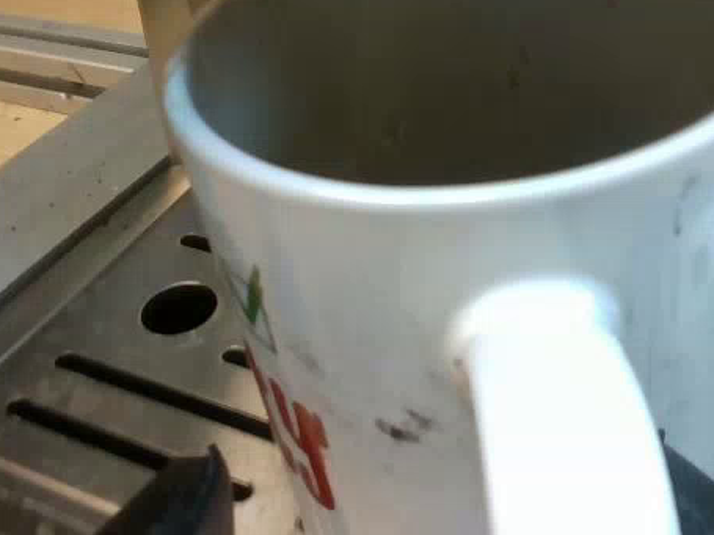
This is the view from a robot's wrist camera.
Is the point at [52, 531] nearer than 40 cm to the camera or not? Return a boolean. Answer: true
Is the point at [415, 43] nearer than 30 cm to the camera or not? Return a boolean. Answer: true
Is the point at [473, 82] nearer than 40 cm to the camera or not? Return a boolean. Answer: true
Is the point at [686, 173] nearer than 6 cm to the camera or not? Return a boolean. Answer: false
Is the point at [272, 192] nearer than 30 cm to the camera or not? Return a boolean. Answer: true
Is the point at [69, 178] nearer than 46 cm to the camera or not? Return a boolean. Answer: true
